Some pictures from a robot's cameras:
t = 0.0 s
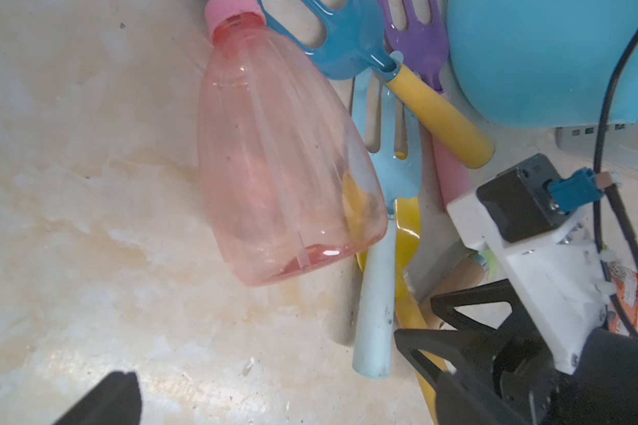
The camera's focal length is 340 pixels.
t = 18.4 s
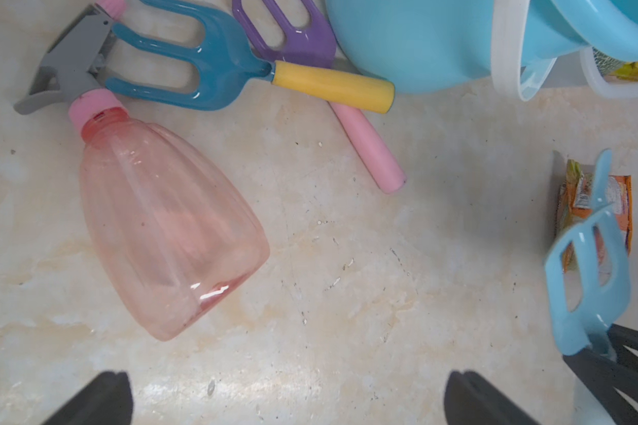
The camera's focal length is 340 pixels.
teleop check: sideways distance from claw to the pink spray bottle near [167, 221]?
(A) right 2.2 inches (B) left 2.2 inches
B
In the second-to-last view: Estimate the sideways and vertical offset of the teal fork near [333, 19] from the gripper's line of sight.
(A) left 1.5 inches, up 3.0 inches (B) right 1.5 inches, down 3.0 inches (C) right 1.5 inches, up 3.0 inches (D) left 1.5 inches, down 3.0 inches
C
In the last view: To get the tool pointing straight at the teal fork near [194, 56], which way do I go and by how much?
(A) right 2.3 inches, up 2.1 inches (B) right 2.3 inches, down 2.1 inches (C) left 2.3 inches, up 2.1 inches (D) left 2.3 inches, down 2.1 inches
C
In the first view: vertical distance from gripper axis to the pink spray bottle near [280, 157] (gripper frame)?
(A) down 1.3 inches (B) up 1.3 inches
B
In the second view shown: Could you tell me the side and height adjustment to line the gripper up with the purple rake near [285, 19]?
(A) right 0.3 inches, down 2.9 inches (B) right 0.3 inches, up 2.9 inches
B
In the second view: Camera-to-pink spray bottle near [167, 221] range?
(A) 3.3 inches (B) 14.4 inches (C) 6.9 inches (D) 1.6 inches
C
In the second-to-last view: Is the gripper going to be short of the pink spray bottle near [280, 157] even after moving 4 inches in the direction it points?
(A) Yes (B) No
B
